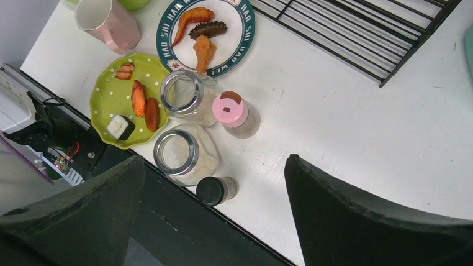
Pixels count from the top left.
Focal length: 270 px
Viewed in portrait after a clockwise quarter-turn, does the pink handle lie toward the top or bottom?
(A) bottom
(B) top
(B)
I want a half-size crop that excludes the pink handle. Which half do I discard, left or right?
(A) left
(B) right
(A)
